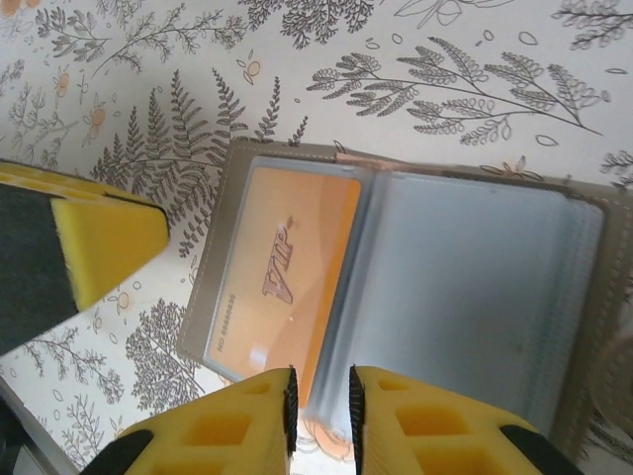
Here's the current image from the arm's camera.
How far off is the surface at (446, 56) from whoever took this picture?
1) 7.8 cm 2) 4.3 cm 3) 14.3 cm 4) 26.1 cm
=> 3) 14.3 cm
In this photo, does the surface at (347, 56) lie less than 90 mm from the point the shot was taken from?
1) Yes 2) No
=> 2) No
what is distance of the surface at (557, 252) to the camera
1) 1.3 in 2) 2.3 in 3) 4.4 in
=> 3) 4.4 in
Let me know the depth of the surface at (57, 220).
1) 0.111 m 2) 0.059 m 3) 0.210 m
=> 1) 0.111 m
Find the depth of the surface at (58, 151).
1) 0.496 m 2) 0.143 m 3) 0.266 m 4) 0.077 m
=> 3) 0.266 m
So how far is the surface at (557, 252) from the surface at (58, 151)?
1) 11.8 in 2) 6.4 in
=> 1) 11.8 in
